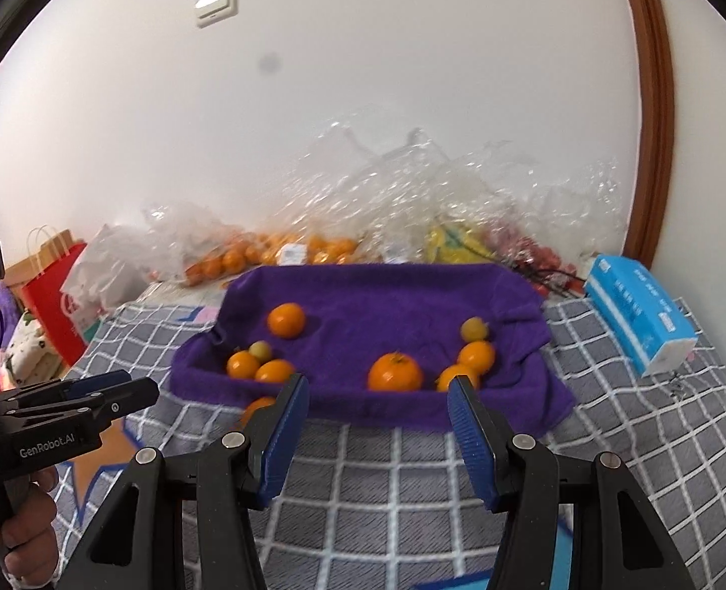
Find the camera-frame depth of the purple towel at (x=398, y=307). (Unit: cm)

~36.8 cm

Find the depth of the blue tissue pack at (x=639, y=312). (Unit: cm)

~22.7 cm

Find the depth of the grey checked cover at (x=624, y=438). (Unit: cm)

~16.7 cm

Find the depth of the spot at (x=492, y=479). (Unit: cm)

~6.2 cm

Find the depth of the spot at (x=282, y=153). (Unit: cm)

~47.6 cm

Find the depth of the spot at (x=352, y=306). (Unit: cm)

~37.7 cm

